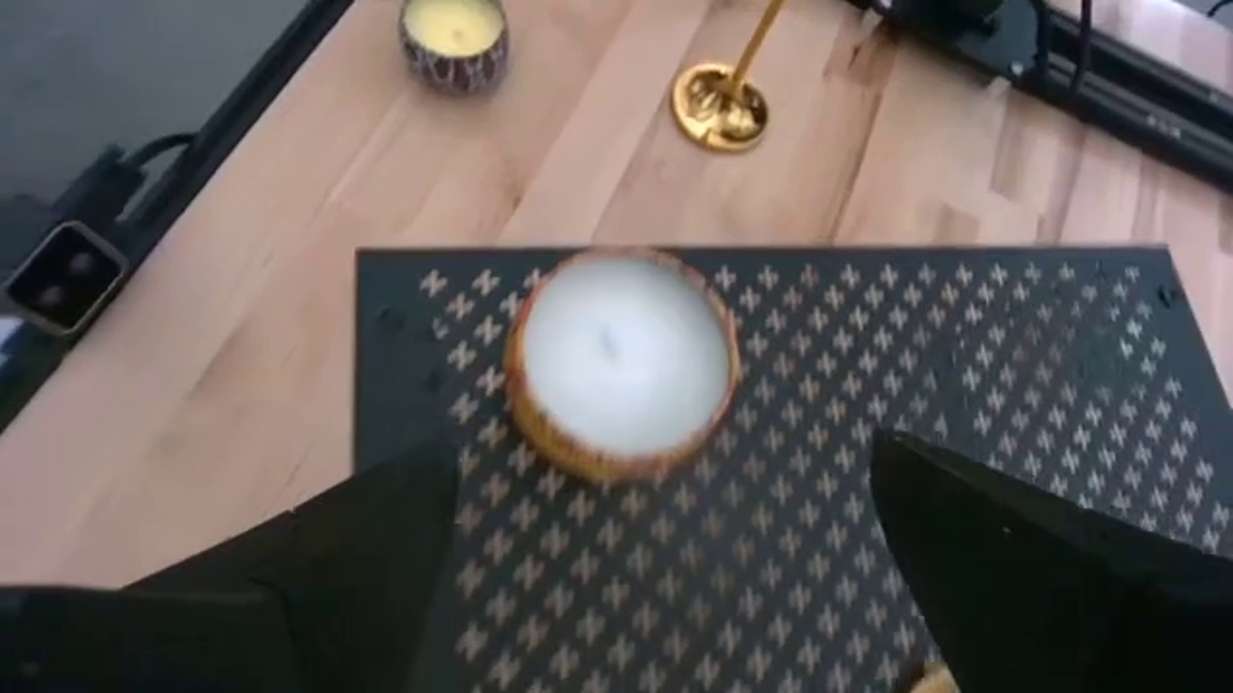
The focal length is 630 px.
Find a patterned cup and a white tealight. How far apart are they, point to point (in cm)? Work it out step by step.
Patterned cup: at (451, 29), depth ≈ 35.0 cm
White tealight: at (627, 366), depth ≈ 16.2 cm
Offset across the image ≈ 20.8 cm
Depth offset = 35.0 − 16.2 = 18.8 cm
Straight-line distance = √(offset across the image² + depth offset²) = √(20.8² + 18.8²) = 28.0 cm
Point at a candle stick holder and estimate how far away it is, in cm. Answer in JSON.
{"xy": [721, 112], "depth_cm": 39.7}
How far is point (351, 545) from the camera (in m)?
0.066
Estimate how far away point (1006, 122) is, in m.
0.456
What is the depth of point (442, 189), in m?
0.354
